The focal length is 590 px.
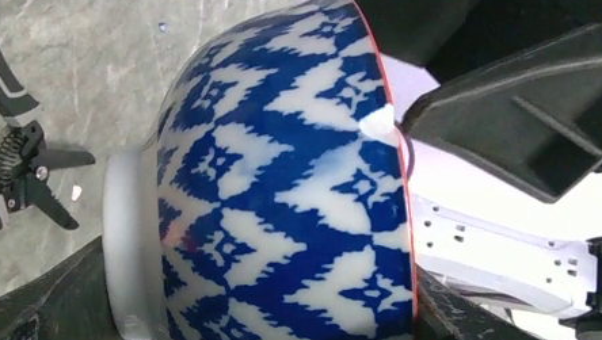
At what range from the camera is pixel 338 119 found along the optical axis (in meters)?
0.101

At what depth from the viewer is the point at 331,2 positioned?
0.126 m

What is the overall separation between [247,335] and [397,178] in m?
0.038

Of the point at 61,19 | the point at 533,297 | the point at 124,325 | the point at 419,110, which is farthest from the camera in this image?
the point at 533,297

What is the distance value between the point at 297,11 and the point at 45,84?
25.2cm

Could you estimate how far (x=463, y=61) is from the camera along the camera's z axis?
23.4 centimetres

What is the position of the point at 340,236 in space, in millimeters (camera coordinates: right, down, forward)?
(6, 11, 97)

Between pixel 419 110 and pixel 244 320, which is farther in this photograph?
pixel 419 110

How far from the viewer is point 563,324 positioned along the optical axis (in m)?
0.529

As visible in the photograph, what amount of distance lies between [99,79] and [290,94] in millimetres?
302

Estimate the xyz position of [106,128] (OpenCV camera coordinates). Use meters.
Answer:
(-0.130, -0.028, 0.387)

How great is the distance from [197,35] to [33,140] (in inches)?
8.09

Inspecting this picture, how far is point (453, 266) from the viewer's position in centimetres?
50.6

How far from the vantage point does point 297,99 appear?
10.4cm

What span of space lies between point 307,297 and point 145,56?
1.178ft

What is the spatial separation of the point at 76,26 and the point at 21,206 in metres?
0.115

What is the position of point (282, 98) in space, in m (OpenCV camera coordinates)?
(-0.003, -0.013, 0.105)

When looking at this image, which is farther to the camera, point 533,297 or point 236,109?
point 533,297

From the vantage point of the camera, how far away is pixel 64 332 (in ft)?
0.318

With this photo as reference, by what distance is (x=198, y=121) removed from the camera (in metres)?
0.112

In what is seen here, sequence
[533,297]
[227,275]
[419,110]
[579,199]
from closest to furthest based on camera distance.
[227,275]
[419,110]
[533,297]
[579,199]

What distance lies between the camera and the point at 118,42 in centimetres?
39.1

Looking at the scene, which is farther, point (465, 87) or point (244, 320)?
point (465, 87)
